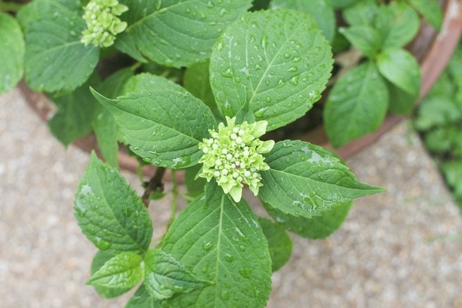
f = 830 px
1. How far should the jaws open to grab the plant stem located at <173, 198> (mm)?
Approx. 4 millimeters
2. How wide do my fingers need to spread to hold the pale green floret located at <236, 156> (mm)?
Approx. 45 millimeters
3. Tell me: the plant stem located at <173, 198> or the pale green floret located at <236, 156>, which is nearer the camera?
The pale green floret
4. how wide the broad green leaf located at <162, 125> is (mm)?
Approx. 49 millimeters
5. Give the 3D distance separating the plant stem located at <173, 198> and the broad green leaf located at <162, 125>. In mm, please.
Approx. 151 millimeters
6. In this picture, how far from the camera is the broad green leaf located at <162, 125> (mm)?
Approx. 513 millimeters
